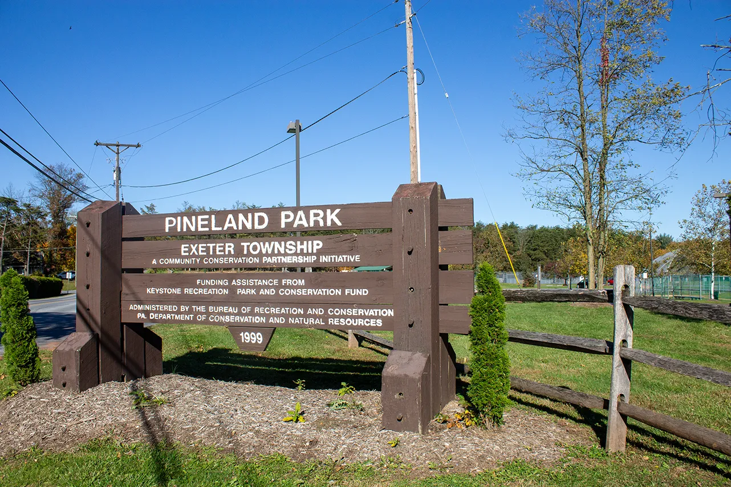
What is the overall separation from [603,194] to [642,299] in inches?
571

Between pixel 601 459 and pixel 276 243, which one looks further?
pixel 276 243

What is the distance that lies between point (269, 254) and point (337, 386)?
2.38 metres

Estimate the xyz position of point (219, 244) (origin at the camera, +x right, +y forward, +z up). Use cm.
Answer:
(-178, 623, -1)

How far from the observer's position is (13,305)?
6.46 metres

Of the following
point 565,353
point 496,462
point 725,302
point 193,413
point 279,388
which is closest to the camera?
point 496,462

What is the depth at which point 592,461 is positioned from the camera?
14.2 ft

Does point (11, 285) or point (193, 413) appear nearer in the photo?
point (193, 413)

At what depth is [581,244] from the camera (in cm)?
5009

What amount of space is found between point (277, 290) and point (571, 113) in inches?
599

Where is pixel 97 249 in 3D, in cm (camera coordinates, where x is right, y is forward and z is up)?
(-336, 645, -8)

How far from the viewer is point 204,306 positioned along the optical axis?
627cm

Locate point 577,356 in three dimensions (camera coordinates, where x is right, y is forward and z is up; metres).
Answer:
(4.14, 10.02, -2.21)

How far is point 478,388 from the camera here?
484 centimetres

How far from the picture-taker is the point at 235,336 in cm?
610

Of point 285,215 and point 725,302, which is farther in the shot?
point 725,302

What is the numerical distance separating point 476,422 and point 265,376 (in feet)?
13.2

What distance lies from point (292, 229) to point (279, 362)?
4121 mm

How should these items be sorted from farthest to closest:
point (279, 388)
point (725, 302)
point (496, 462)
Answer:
point (725, 302) → point (279, 388) → point (496, 462)

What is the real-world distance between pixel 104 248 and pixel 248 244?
6.38 ft

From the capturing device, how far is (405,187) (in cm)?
546

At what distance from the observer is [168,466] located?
4.21 meters

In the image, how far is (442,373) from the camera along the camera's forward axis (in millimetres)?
5492
